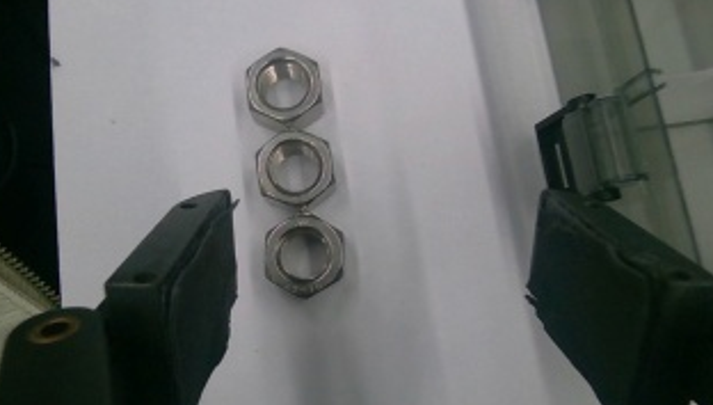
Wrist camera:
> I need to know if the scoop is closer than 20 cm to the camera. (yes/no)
I can't see the scoop here.
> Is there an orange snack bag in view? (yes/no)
no
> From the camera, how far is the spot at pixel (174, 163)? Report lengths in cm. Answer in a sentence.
The camera is separated from the spot at pixel (174, 163) by 14.4 cm.
